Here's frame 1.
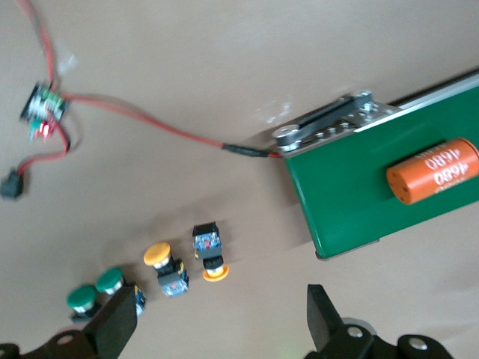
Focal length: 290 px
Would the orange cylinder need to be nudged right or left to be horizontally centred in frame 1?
left
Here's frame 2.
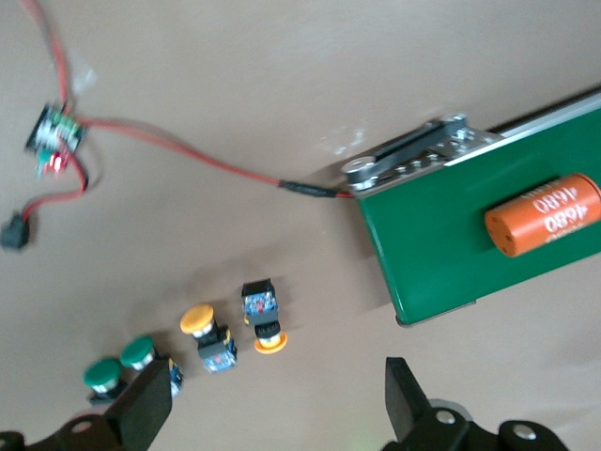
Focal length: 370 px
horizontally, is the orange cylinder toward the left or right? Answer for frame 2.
right
